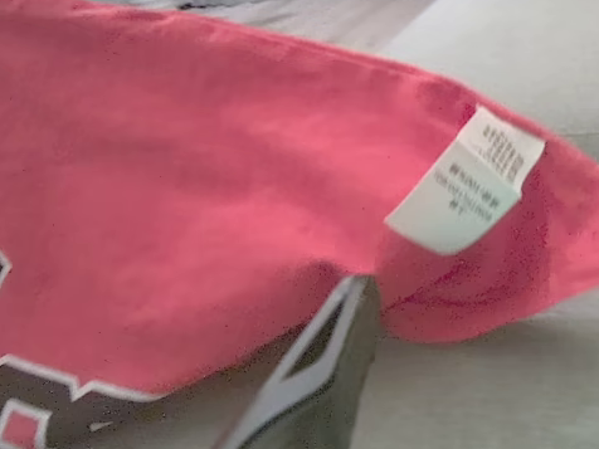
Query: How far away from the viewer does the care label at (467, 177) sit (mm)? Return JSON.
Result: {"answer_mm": 177}
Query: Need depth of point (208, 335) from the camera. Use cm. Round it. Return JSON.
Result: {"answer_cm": 21}
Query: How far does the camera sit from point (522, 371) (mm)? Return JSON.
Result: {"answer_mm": 198}
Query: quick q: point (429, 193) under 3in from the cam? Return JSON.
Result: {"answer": false}
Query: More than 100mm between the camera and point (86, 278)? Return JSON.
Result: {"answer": true}
